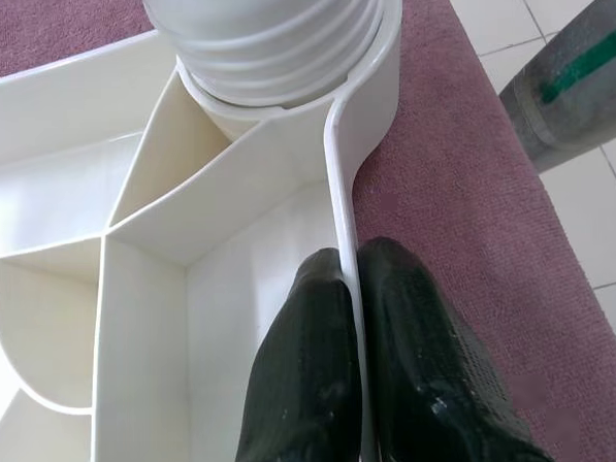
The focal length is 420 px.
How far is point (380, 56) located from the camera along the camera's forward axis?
0.106 m

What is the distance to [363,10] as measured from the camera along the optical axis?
0.324 ft

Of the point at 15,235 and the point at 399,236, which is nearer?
the point at 399,236

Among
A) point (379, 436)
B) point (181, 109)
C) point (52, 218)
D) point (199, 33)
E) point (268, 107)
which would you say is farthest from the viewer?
point (52, 218)

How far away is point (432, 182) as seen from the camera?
5.53 inches

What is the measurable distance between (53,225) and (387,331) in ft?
0.603

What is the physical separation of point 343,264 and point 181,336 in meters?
0.094

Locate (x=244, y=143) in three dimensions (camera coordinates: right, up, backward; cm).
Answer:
(-1.9, 2.5, -12.4)

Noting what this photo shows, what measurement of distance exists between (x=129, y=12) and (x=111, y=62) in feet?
0.132

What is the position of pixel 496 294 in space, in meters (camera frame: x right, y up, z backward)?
(0.056, -0.019, -0.124)

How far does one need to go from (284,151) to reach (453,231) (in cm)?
5.9

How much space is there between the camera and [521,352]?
0.118 meters

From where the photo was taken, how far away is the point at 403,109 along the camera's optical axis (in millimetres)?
151

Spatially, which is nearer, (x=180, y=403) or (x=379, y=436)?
(x=379, y=436)

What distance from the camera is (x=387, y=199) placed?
5.62 inches

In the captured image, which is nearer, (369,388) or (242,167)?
(369,388)

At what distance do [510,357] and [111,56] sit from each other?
7.16 inches

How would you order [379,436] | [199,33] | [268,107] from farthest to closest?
[268,107], [199,33], [379,436]

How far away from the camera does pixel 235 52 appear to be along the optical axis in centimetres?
9.8

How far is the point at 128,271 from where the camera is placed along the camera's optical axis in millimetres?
138

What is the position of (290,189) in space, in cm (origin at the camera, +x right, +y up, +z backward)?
(-0.6, 1.5, -14.8)

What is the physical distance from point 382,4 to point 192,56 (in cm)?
4.9

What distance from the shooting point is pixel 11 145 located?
0.207 meters
